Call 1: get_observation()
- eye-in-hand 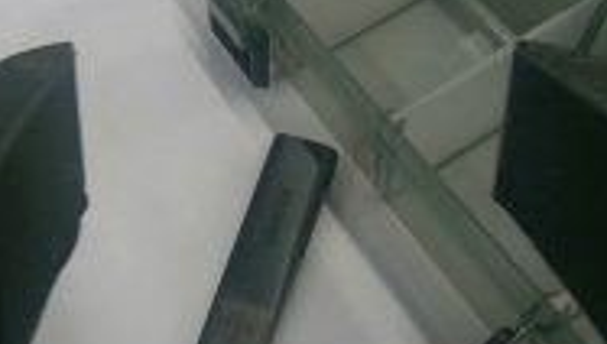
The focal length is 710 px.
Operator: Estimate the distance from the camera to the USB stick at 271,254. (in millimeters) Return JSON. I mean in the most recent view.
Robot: {"result_mm": 176}
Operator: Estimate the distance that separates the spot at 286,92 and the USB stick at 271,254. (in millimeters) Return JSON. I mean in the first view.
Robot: {"result_mm": 53}
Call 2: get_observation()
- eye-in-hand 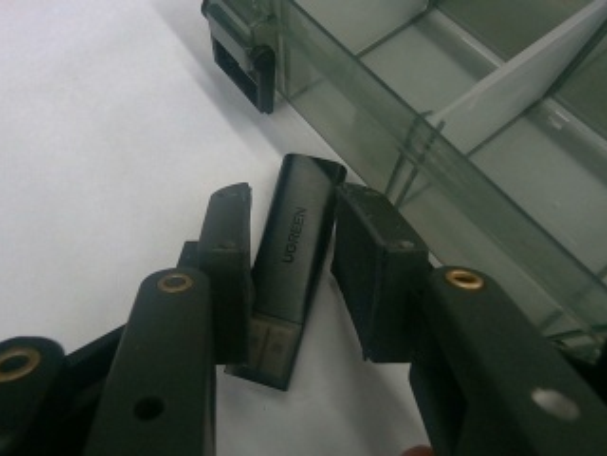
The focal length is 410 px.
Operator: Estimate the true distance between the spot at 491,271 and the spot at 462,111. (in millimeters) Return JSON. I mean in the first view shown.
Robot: {"result_mm": 44}
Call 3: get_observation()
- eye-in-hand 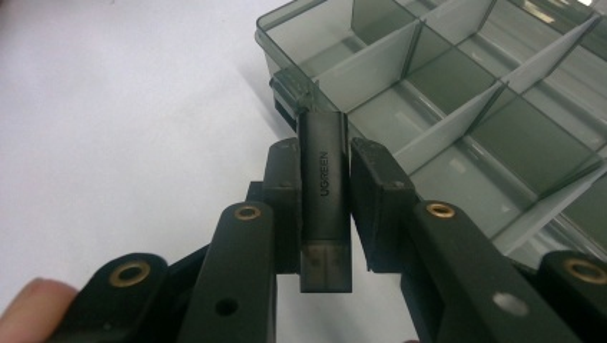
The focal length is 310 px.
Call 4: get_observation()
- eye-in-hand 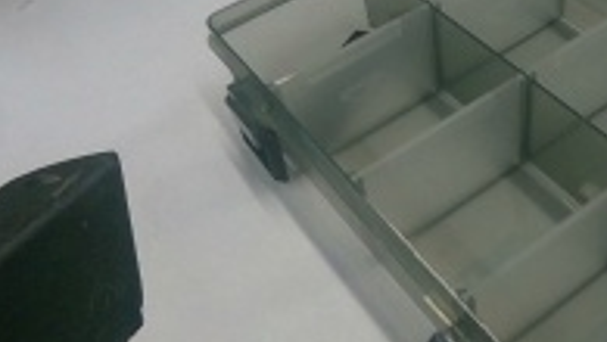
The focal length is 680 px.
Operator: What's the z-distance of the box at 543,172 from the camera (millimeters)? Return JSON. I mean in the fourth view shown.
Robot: {"result_mm": 221}
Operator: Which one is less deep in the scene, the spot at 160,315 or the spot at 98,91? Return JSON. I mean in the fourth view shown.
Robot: {"result": "spot at 160,315"}
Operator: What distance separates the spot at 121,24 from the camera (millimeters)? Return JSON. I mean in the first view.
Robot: {"result_mm": 220}
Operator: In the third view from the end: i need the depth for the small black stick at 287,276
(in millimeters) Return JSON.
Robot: {"result_mm": 103}
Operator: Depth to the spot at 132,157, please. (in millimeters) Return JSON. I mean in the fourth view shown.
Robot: {"result_mm": 275}
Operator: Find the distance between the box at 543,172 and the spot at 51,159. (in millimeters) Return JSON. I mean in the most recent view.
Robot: {"result_mm": 188}
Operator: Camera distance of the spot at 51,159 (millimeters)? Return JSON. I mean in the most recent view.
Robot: {"result_mm": 283}
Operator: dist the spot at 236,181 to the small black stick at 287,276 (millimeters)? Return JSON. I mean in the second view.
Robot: {"result_mm": 36}
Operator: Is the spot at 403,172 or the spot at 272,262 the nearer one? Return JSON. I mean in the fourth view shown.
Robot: {"result": "spot at 403,172"}
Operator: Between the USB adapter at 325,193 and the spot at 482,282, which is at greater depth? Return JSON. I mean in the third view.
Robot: {"result": "USB adapter at 325,193"}
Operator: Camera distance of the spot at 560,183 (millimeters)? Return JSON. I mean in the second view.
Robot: {"result_mm": 123}
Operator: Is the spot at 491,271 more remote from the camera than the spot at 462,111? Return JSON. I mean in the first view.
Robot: {"result": false}
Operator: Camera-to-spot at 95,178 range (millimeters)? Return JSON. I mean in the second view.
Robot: {"result_mm": 122}
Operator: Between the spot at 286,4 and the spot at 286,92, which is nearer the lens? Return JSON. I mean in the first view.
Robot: {"result": "spot at 286,4"}
